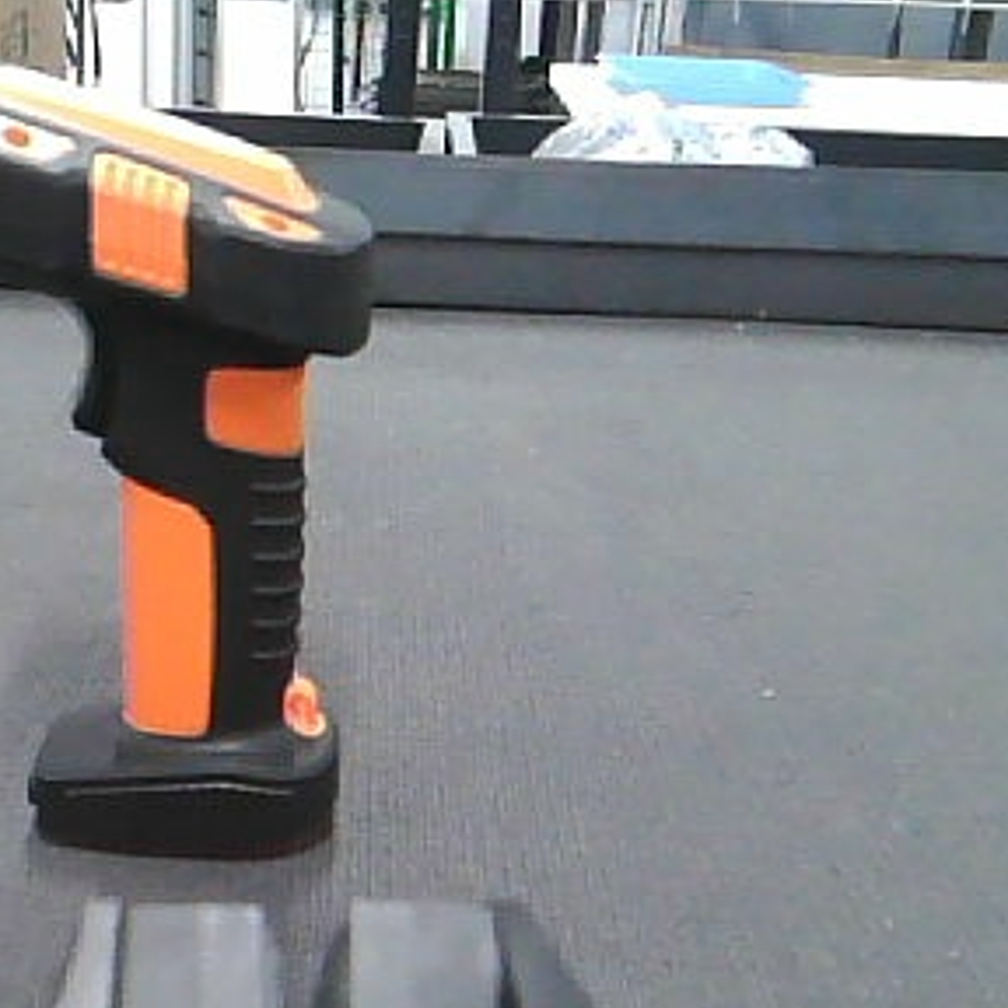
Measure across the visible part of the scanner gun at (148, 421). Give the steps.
Physical size ≈ 17.8 cm
Edge pixels: (148, 110), (148, 848)
Size in pixels = 848 - 110 = 738 px
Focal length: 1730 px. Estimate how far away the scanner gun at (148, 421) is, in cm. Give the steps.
Depth = focal length · physical size / size in pixels = 1730 · 17.8 / 738 = 41.7 cm
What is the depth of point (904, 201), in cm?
91.9
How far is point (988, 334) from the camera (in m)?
0.931
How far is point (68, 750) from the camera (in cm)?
43.7
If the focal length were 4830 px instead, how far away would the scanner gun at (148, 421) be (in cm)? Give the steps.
Depth = focal length · physical size / size in pixels = 4830 · 17.8 / 738 = 116.5 cm
